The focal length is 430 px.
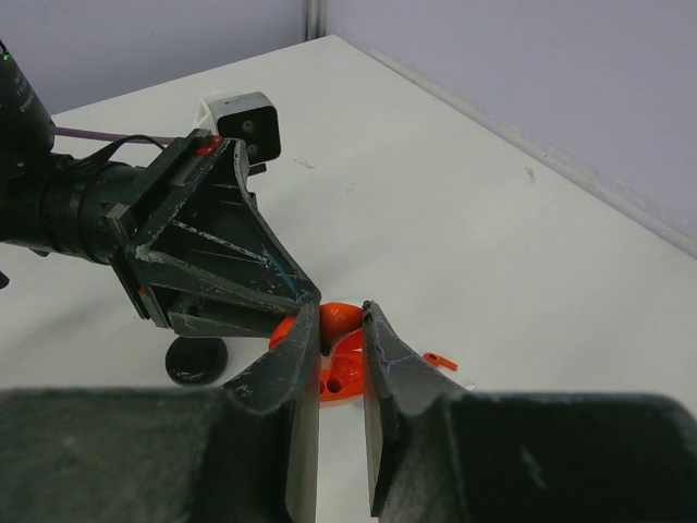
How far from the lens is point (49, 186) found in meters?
0.219

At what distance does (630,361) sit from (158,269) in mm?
413

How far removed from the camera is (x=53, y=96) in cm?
57.6

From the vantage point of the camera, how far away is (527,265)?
1.498 feet

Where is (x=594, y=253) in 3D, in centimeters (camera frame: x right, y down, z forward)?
(27.7, -1.1, 47.6)

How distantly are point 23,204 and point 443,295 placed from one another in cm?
33.8

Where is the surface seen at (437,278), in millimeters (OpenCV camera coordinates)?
(90, 16, 434)

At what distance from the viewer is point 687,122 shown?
43.4 centimetres

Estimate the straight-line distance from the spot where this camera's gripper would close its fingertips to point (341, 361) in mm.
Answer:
49

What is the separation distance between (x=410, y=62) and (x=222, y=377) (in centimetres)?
55.4

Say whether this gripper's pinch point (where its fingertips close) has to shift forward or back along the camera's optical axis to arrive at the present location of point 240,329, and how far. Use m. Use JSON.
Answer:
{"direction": "forward", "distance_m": 0.055}

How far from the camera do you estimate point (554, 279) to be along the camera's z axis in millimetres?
447

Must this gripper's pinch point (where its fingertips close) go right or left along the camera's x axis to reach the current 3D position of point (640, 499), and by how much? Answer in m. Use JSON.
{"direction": "right", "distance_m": 0.022}

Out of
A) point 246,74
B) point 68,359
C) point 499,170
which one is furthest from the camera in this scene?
point 246,74

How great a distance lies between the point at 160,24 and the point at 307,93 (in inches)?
9.08

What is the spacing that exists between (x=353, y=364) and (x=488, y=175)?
1.397 feet

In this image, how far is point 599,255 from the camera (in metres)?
0.474

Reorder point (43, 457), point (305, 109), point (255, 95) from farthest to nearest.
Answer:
point (305, 109), point (255, 95), point (43, 457)

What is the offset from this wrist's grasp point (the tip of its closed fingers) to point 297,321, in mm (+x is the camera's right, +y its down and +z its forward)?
(-13, 0, -27)

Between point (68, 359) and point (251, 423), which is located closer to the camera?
point (251, 423)

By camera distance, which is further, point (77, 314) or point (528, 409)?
point (77, 314)

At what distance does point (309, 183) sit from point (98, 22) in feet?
1.199

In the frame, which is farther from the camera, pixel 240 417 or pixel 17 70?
pixel 17 70

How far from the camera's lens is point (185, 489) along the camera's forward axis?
0.099ft

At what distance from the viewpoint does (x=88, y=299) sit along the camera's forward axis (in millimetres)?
380

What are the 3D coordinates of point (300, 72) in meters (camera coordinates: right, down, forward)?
(-0.076, -0.300, 0.666)

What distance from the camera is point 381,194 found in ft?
1.657
